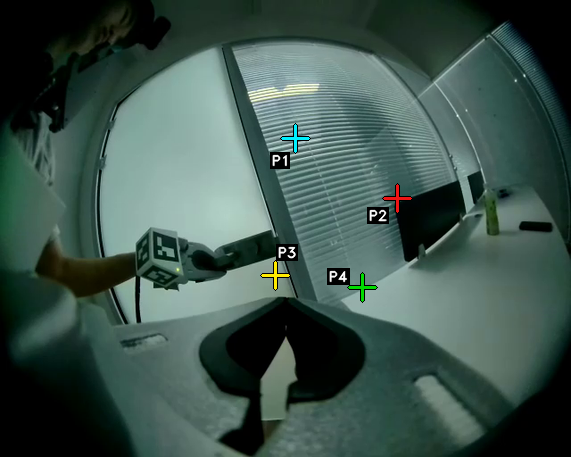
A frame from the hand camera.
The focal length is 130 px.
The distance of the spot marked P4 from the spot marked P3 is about thirty-one centimetres.
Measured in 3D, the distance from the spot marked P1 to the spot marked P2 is forty-seven centimetres.
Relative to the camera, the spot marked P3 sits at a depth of forty-two centimetres.
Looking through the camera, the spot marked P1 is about forty-three centimetres away.
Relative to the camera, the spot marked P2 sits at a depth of forty-six centimetres.
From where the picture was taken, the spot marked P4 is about forty-two centimetres away.
